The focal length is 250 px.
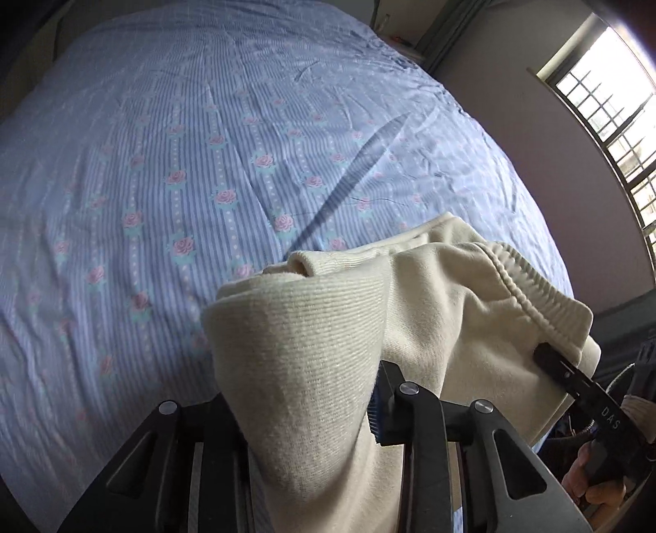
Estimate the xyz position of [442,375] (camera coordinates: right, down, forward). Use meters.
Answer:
(0.083, 0.069, 0.155)

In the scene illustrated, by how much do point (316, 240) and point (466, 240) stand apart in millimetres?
164

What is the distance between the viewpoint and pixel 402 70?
1.998 ft

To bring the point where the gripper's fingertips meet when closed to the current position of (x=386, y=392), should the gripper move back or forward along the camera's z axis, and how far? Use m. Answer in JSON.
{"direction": "back", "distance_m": 0.051}

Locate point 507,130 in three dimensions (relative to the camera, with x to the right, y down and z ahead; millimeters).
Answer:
(1135, -920, 1062)

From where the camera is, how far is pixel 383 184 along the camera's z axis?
0.32 m

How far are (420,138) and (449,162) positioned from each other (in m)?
0.07

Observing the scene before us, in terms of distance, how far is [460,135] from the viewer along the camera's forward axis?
0.50m

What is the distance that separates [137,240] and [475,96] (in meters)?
1.92

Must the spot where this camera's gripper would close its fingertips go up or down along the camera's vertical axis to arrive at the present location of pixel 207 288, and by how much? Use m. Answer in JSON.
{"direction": "up", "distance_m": 0.025}

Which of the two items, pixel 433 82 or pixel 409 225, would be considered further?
pixel 433 82

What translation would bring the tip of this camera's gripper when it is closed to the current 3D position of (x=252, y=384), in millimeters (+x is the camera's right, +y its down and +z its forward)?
(-18, -8, -72)

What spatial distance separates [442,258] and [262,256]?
0.16 meters

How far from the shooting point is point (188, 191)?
227 mm

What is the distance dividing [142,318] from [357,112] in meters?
0.44

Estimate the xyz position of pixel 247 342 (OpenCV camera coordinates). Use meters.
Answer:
(-0.019, 0.016, 0.059)

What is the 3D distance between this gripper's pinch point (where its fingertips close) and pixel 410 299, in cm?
6.9

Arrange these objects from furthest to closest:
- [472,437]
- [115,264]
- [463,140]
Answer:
[463,140] → [115,264] → [472,437]

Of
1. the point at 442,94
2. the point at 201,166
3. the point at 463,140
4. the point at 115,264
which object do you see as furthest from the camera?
the point at 442,94

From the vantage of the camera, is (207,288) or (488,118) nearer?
(207,288)

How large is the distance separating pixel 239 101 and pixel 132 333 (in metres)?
0.34

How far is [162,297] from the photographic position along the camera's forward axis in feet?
0.62

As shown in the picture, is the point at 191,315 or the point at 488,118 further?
the point at 488,118

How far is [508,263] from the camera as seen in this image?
0.659 ft

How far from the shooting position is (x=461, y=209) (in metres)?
0.37

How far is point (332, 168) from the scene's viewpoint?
0.30 metres

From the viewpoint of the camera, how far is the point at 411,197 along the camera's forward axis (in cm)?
32.9
